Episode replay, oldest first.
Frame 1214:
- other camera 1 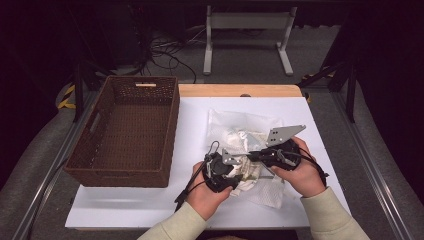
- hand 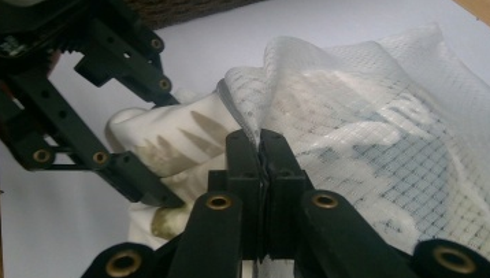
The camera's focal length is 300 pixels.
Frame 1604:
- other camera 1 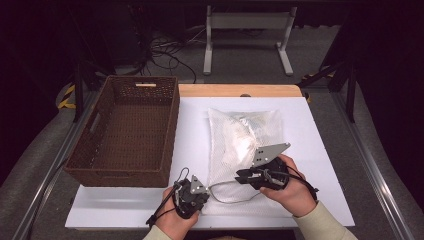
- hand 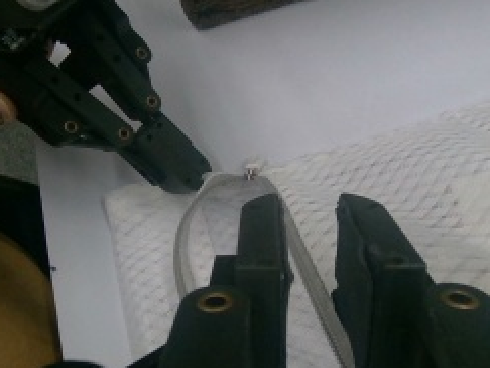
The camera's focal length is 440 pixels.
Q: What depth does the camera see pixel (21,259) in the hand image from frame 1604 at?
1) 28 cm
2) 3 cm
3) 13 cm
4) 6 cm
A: 1) 28 cm
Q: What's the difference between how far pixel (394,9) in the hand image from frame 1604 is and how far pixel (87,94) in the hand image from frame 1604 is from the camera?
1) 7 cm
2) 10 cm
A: 2) 10 cm
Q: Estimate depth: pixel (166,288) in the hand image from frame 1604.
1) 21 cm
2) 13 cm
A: 1) 21 cm
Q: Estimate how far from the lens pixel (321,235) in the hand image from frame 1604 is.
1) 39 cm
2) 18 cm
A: 2) 18 cm
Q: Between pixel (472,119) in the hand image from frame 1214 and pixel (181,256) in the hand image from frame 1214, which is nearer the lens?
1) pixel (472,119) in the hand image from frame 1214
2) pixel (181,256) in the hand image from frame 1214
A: 2) pixel (181,256) in the hand image from frame 1214
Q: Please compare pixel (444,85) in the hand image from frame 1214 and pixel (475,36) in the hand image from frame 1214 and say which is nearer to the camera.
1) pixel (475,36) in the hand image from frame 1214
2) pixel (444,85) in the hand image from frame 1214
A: 2) pixel (444,85) in the hand image from frame 1214
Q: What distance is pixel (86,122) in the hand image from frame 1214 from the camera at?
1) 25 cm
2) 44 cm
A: 1) 25 cm
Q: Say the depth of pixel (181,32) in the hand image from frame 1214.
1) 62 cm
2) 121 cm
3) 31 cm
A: 3) 31 cm
